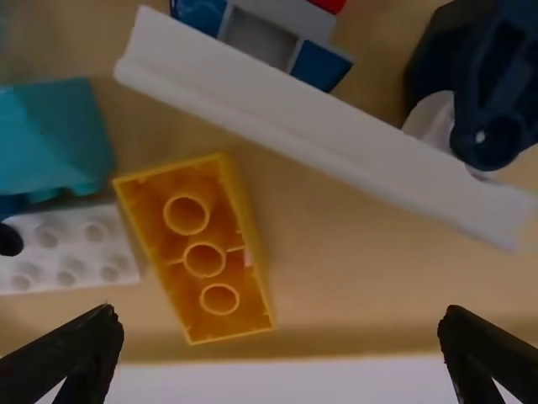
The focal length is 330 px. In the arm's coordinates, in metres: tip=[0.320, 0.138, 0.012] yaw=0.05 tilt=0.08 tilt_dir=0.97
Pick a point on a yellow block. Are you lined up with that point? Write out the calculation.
Yellow block: pixel (200, 252)
Spot straight below the gripper: (272, 257)
Gap right in the picture ≈ -0.026 m
Gap up in the picture ≈ 0.010 m
Picture right, in the arm's axes = (cos(yaw), sin(yaw)) = (cos(0.05), sin(0.05)) = (0.999, 0.050)
Picture up, in the arm's axes = (-sin(yaw), cos(yaw)) = (-0.050, 0.999)
Move = gap right × picture right + gap up × picture up = -0.026 × (0.999, 0.050) + 0.010 × (-0.050, 0.999) = (-0.026, 0.009) m
Target = tip + move = (0.320, 0.138) + (-0.026, 0.009) = (0.294, 0.147) m
Length of the move = √((-0.026)² + 0.009²) = 0.028 m
Lined up (within 0.02 m)? 0.028 ≥ 0.02, so no
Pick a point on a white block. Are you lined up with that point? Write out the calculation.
White block: pixel (71, 248)
Spot straight below the gripper: (272, 257)
Gap right in the picture ≈ -0.074 m
Gap up in the picture ≈ 0.009 m
Picture right, in the arm's axes = (cos(yaw), sin(yaw)) = (cos(0.05), sin(0.05)) = (0.999, 0.050)
Picture up, in the arm's axes = (-sin(yaw), cos(yaw)) = (-0.050, 0.999)
Move = gap right × picture right + gap up × picture up = -0.074 × (0.999, 0.050) + 0.009 × (-0.050, 0.999) = (-0.074, 0.005) m
Target = tip + move = (0.320, 0.138) + (-0.074, 0.005) = (0.246, 0.143) m
Length of the move = √((-0.074)² + 0.005²) = 0.074 m
Lined up (within 0.02 m)? 0.074 ≥ 0.02, so no
